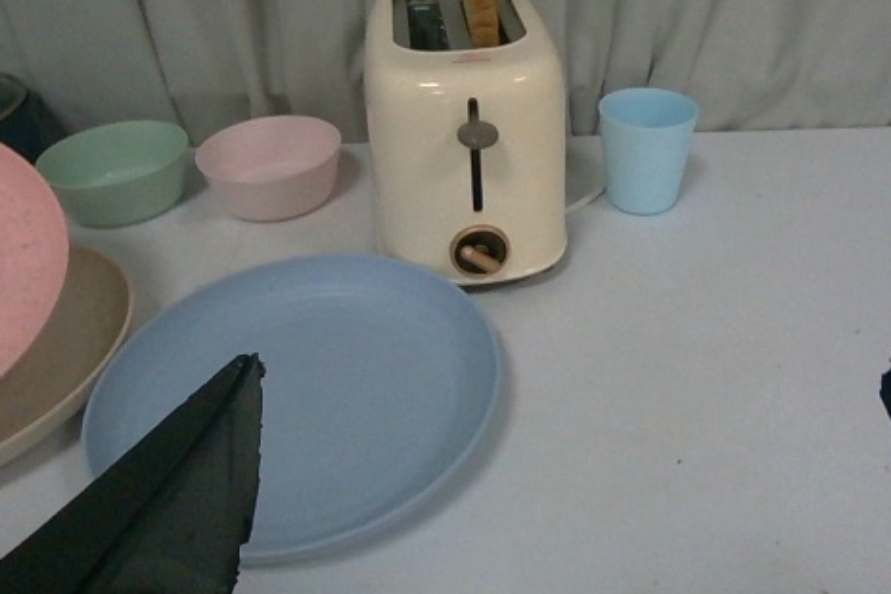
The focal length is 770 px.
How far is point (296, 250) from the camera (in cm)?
59.0
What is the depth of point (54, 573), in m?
0.064
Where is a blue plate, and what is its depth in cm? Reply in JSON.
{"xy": [380, 359], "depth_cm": 47.4}
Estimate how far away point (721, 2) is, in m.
0.653
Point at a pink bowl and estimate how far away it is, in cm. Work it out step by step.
Position in the image: (257, 188)
Edge pixels: (198, 168), (336, 168)
Span in the image = 336 - 198 = 138 px
Physical span ≈ 11.1 cm
Distance = focal length · physical span / span in the image = 770 · 11.1 / 138 = 61.9 cm
